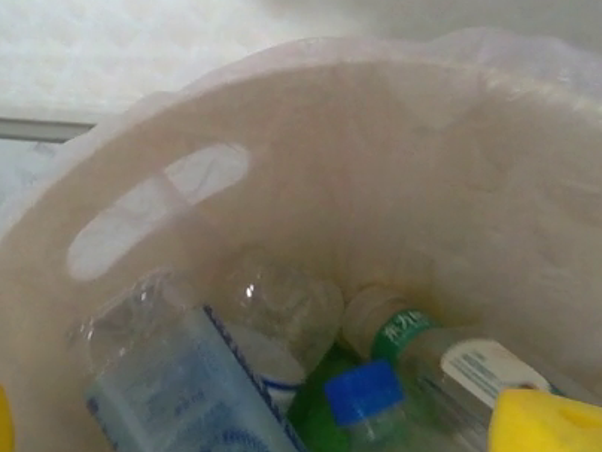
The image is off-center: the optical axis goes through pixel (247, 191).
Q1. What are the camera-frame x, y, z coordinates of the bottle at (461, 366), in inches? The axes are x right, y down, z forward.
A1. (3.7, 3.0, 10.1)

